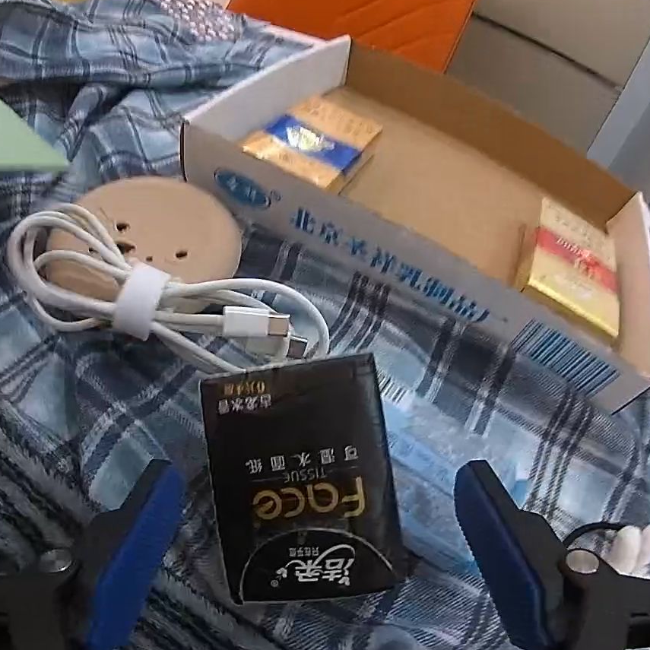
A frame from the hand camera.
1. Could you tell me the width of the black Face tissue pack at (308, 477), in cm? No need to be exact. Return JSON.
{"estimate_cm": 5}
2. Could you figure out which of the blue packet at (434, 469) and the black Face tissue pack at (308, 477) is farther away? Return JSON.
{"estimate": "blue packet"}
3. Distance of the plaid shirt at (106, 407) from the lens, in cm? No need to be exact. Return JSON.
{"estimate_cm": 14}
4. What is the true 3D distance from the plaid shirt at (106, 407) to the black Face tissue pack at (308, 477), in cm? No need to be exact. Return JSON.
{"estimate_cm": 7}
